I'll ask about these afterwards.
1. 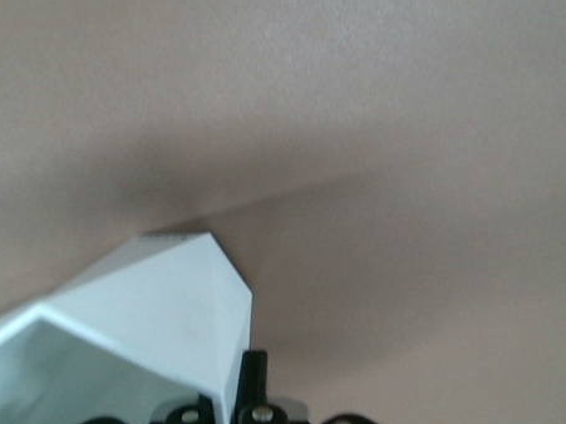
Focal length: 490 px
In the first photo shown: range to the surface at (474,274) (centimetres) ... 20.0
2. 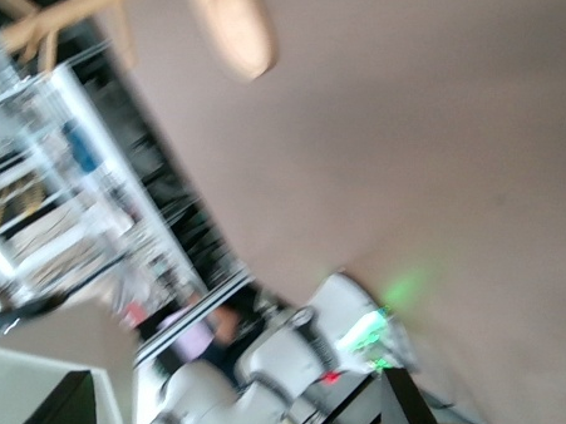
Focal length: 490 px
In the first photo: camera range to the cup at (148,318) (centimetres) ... 13.9
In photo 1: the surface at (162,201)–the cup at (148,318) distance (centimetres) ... 6.5
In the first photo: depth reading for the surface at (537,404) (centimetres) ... 21.5
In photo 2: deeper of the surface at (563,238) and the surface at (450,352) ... surface at (450,352)
